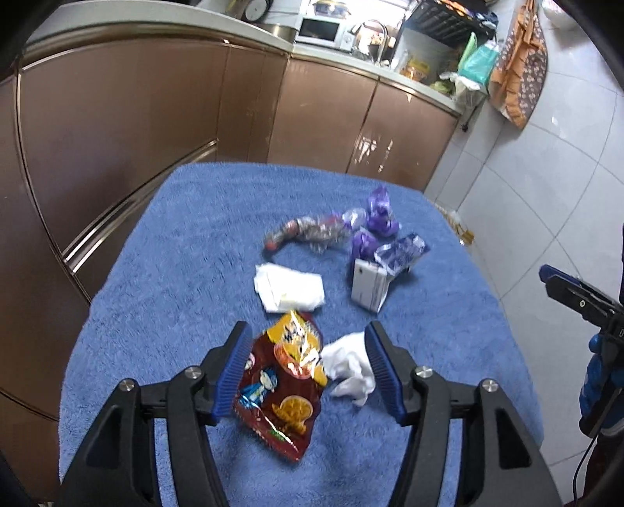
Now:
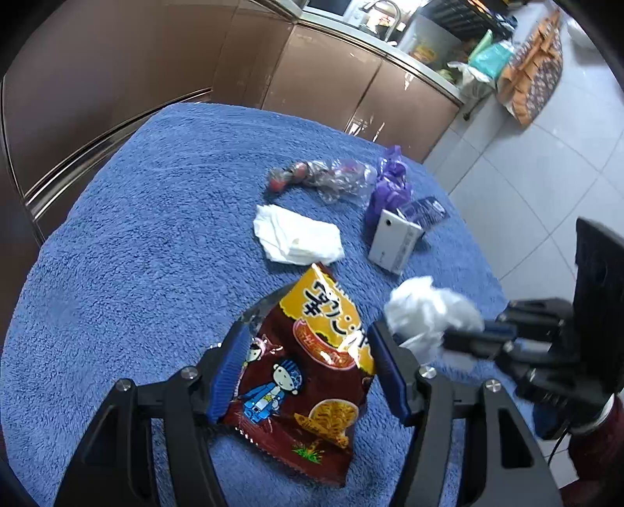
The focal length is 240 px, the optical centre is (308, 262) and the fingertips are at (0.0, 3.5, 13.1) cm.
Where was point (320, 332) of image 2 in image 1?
[291, 353]
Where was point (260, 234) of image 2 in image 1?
[259, 290]
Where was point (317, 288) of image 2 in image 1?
[292, 324]
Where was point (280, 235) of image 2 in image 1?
[273, 290]
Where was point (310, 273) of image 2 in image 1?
[289, 315]
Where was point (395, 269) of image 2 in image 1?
[373, 307]
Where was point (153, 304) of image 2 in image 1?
[184, 345]
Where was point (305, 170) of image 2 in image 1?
[296, 228]
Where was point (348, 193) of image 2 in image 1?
[335, 242]
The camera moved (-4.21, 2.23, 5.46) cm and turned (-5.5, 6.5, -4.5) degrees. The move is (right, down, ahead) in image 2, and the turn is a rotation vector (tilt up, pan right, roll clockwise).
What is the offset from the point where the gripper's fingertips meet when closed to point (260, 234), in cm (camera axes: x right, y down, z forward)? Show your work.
Same point in image 1: (259, 290)
Lens distortion: small
With the camera's turn undone = (259, 290) rotated by (5.5, -6.5, 4.5) degrees = (229, 262)
Shift in x = 229 − 260 = -31 px
Pixels from centre = 229 − 308 = -79 px
Depth = (focal length × move right − pixels from centre × move ahead) ÷ shift = (240 × (-4.21) − (-79) × 5.46) ÷ (-31) = (-1010.4 − (-431.34)) ÷ (-31) = -579.06 ÷ (-31) = 18.7 cm
Right of the camera = (x − centre x) × depth ÷ focal length = (260 − 308) × 18.7 ÷ 240 = -3.7 cm
Down from the camera = (y − centre y) × depth ÷ focal length = (234 − 262) × 18.7 ÷ 240 = -2.2 cm
From the fingertips = (right, down, depth) − fingertips = (-3.7, -2.2, 18.7) − (0.0, 3.5, 13.1) = (-3.7, -5.7, 5.6) cm
Between the fingers? no
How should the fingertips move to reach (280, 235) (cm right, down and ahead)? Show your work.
Same point in image 1: (273, 290)
Lens distortion: small
With the camera's turn undone = (273, 290) rotated by (5.5, -6.5, 4.5) degrees = (244, 263)
Shift in x = 244 − 280 = -36 px
Pixels from centre = 244 − 308 = -64 px
Depth = (focal length × move right − pixels from centre × move ahead) ÷ shift = (240 × (-4.21) − (-64) × 5.46) ÷ (-36) = (-1010.4 − (-349.44)) ÷ (-36) = -660.96 ÷ (-36) = 18.4 cm
Right of the camera = (x − centre x) × depth ÷ focal length = (280 − 308) × 18.4 ÷ 240 = -2.1 cm
Down from the camera = (y − centre y) × depth ÷ focal length = (235 − 262) × 18.4 ÷ 240 = -2.1 cm
From the fingertips = (right, down, depth) − fingertips = (-2.1, -2.1, 18.4) − (0.0, 3.5, 13.1) = (-2.1, -5.6, 5.3) cm
Between the fingers? no
